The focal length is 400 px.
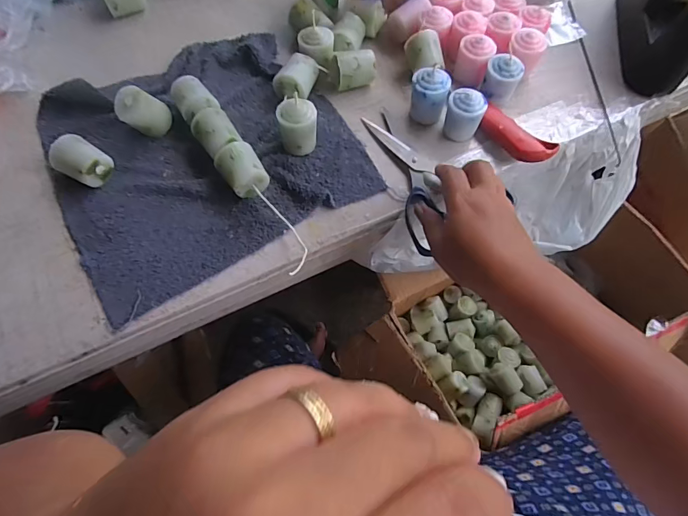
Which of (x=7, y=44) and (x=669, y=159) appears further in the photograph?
(x=669, y=159)

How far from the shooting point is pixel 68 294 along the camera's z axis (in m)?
0.35

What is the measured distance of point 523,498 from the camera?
41.7 centimetres

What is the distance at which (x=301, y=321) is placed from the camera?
1.09m

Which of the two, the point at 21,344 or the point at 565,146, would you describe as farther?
the point at 565,146

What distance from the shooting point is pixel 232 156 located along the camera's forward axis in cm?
37.5

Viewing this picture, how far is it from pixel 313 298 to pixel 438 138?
72.6cm

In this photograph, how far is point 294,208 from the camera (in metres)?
0.39

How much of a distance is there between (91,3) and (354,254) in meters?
0.47

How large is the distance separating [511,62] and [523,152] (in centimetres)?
9.9

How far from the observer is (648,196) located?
2.618 ft

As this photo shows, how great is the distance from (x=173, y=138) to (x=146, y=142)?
2.8cm

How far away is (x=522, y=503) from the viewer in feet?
1.36

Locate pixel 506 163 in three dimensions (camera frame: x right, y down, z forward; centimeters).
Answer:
(16.9, -9.8, 42.2)

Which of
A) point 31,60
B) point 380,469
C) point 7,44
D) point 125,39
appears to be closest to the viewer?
point 380,469

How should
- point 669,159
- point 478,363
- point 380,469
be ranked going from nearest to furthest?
point 380,469 → point 478,363 → point 669,159

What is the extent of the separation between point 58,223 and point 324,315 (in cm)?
78.5

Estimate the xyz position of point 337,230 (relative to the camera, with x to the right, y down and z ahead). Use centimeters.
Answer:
(-0.6, -2.6, 38.9)

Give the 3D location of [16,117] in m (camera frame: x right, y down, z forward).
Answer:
(-0.347, -0.149, 0.437)

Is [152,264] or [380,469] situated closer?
[380,469]

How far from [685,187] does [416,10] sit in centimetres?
59.3

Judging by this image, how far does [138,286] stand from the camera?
35.6 cm

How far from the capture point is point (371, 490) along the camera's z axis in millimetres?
79
